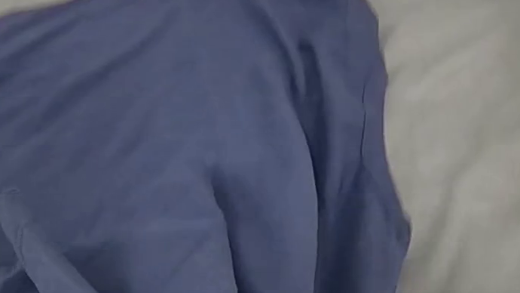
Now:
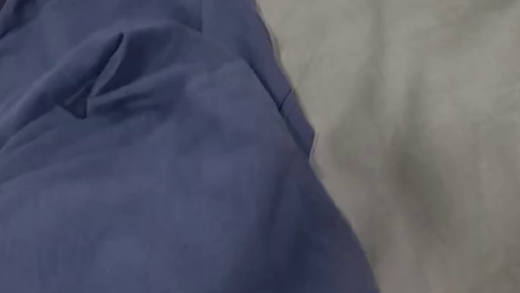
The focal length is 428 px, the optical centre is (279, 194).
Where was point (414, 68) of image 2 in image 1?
[461, 244]
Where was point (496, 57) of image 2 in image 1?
out of view
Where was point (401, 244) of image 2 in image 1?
out of view
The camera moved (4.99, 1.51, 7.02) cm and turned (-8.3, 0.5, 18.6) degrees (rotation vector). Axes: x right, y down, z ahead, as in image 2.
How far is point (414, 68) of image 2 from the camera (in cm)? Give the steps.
Same point in image 1: (461, 244)
Lens distortion: too large to triangulate
Estimated depth ≈ 18.9 cm
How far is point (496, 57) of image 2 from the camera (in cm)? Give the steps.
Same point in image 1: out of view, so can't triangulate
Estimated depth ≈ 18.0 cm
